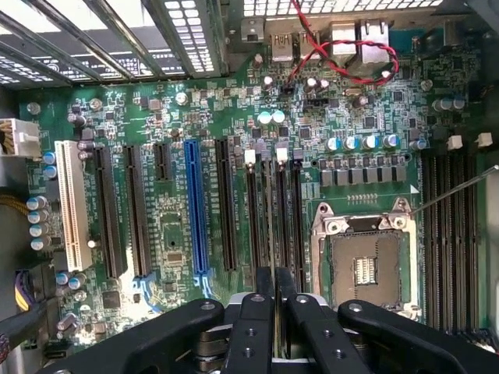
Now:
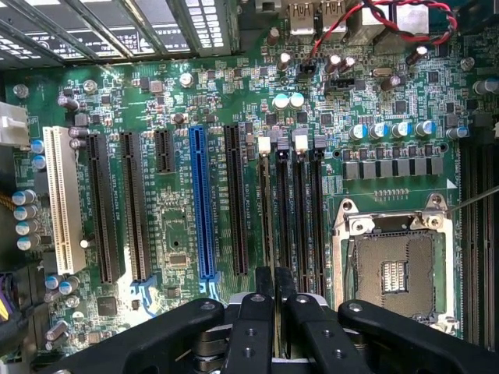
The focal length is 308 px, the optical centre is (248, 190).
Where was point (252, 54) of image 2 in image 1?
[239, 76]
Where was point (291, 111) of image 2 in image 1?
[274, 126]
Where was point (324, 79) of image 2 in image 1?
[303, 97]
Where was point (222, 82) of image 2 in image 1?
[213, 101]
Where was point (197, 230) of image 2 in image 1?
[192, 231]
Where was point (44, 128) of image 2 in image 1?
[56, 142]
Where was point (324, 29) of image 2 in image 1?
[301, 57]
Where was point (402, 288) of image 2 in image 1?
[372, 281]
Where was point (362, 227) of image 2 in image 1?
[336, 227]
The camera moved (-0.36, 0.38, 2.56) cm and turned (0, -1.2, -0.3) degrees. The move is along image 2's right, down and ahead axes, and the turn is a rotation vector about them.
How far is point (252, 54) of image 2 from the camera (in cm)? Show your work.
Match in image 1: (239, 76)
Lens distortion: small
Without the rotation = (239, 76) rotated by (0, 1.2, 0.3) degrees = (246, 76)
Parallax in y = 76 - 54 = 22 px
Pixels from centre = 76 - 190 = -114 px
Depth = (focal length * move down - pixels from centre * move ahead) / parallax = (308 * 0.38 - (-114) * 2.56) / 22 = (117.04 - (-291.84)) / 22 = 408.88 / 22 = 18.6 cm
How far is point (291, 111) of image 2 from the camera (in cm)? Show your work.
Match in image 1: (274, 126)
Lens distortion: small
Without the rotation = (274, 126) rotated by (0, 1.2, 0.3) degrees = (281, 126)
Parallax in y = 126 - 111 = 15 px
Pixels from centre = 126 - 190 = -64 px
Depth = (focal length * move down - pixels from centre * move ahead) / parallax = (308 * 0.38 - (-64) * 2.56) / 15 = (117.04 - (-163.84)) / 15 = 280.88 / 15 = 18.7 cm
